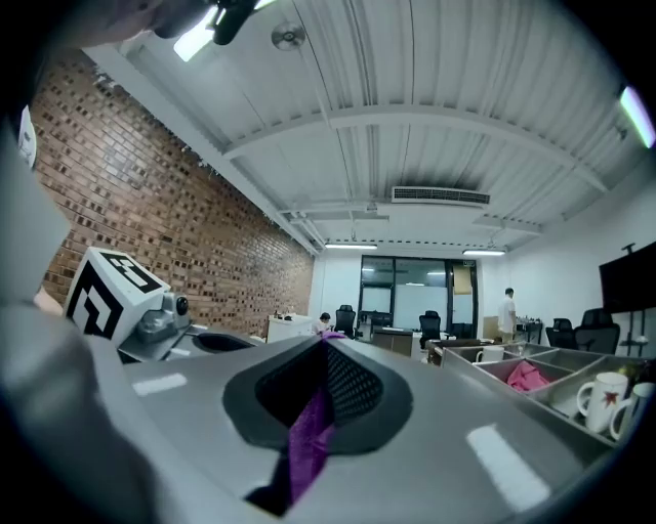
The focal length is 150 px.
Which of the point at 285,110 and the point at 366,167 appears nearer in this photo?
the point at 285,110

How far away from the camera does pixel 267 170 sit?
220.2cm

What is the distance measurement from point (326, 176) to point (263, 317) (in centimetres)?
256.9

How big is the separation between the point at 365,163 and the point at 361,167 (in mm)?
92

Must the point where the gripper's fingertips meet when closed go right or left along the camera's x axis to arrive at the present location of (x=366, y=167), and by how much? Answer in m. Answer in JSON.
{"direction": "right", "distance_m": 0.549}

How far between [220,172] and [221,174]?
0.03 meters

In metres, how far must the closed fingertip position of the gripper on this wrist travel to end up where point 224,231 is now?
2.28

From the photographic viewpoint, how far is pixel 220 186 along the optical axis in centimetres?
182.3

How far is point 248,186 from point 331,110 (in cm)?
165.8

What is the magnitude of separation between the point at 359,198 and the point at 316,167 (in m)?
0.96

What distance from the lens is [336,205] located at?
9.011ft

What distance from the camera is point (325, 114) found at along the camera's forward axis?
1.31 metres

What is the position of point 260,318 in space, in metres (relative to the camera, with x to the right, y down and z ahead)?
(-1.150, 1.288, 2.337)

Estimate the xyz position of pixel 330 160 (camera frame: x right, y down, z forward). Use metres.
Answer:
(0.029, -1.131, 1.948)

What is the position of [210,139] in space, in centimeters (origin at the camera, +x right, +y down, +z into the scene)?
(-159.5, -140.3, 153.4)

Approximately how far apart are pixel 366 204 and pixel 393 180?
1.988 ft

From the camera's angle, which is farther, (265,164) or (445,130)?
(265,164)

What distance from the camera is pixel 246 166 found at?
6.980 ft

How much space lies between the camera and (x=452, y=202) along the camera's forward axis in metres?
2.00

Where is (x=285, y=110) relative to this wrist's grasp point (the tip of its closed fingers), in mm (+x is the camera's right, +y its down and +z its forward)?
(-470, -1533, 1248)

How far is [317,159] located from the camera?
195.3cm

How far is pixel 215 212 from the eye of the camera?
1747 mm

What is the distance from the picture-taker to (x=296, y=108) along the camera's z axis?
4.403 ft
